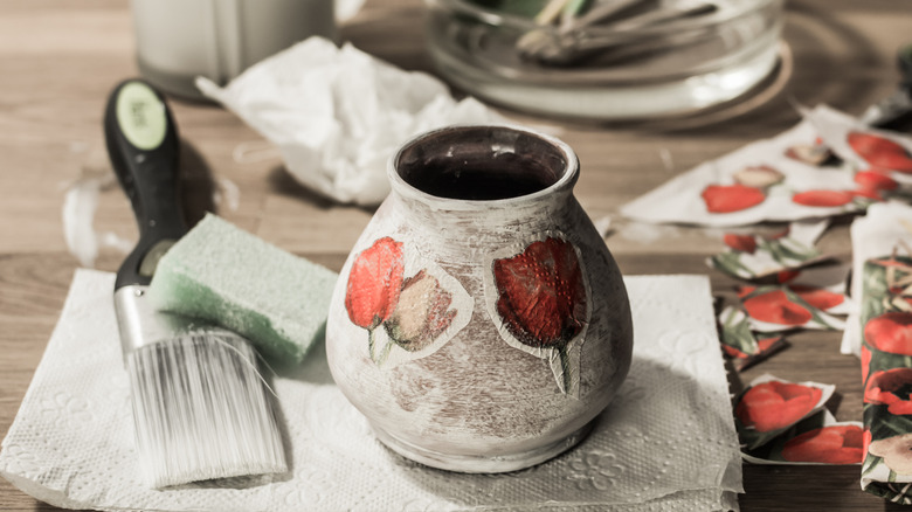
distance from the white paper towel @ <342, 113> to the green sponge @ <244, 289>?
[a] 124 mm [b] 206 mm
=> b
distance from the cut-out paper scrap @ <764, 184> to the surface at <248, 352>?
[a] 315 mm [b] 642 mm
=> a
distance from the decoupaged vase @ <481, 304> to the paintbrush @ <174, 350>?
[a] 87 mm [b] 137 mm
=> b
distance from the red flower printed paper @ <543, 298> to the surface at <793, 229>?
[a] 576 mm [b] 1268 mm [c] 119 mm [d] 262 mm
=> d
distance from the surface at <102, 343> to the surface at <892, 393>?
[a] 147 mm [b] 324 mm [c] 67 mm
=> b
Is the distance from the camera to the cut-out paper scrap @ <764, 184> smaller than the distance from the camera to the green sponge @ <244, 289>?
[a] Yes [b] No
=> b
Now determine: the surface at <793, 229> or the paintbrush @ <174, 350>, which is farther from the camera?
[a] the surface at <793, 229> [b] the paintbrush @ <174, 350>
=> a
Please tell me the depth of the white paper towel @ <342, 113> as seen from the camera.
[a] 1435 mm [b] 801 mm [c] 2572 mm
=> b
